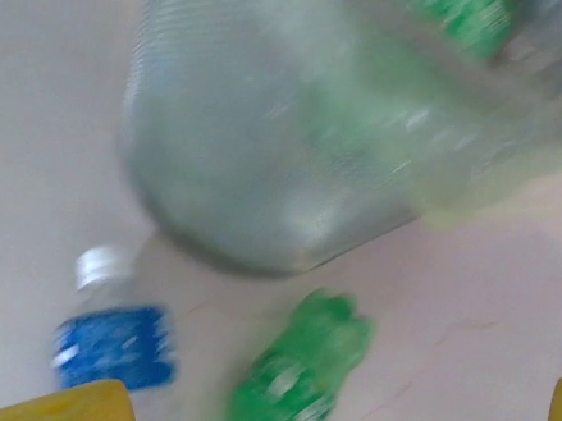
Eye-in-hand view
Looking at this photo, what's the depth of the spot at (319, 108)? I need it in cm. Approx. 18.0 cm
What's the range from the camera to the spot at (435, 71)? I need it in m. Approx. 0.139 m
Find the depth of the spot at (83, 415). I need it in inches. Approx. 3.2 in
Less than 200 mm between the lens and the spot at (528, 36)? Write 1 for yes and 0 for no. 0
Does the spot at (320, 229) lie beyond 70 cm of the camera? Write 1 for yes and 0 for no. 0
